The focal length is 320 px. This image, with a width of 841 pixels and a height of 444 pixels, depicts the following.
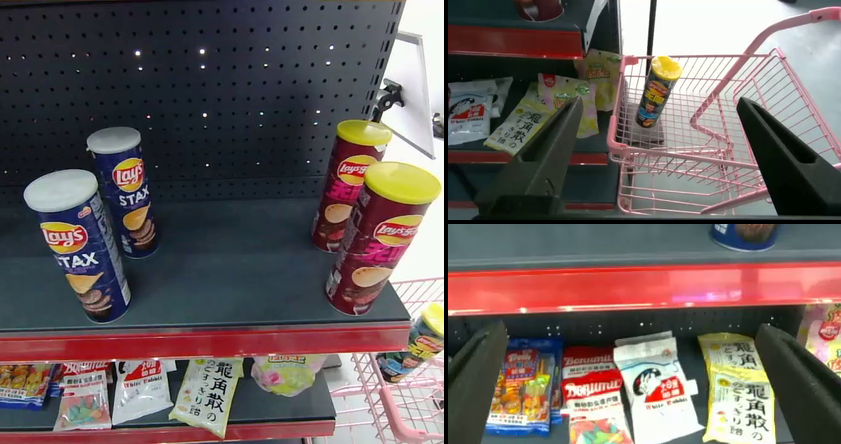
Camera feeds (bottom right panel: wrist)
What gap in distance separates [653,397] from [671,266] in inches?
15.03

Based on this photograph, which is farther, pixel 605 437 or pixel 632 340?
pixel 632 340

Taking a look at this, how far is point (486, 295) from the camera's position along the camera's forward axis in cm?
27.9

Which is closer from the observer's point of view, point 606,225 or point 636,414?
point 606,225

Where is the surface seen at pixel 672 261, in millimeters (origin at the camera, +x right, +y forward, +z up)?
(25, 302, 66)

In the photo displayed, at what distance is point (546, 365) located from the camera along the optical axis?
0.671 m

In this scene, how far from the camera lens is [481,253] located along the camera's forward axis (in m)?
0.289

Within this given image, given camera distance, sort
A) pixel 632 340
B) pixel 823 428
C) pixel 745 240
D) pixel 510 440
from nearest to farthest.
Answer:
pixel 823 428, pixel 745 240, pixel 510 440, pixel 632 340

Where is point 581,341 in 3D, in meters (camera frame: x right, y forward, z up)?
(-0.153, 0.763, -0.019)

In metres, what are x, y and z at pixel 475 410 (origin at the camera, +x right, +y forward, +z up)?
(-0.051, 0.091, -0.023)

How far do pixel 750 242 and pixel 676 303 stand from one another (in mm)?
90

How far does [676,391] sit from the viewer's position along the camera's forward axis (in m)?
0.648

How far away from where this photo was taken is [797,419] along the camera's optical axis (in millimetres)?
104

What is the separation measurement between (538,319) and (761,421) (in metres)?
0.504

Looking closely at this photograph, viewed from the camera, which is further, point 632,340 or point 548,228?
point 632,340

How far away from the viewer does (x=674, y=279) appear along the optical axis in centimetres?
30.3

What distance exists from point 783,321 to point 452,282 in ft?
2.418

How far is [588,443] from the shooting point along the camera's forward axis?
1.909 feet

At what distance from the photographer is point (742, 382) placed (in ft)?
2.312

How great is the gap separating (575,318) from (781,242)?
0.477 metres

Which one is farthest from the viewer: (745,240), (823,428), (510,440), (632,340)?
(632,340)

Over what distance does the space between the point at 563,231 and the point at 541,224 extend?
0.098 ft

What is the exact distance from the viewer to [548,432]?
592 millimetres
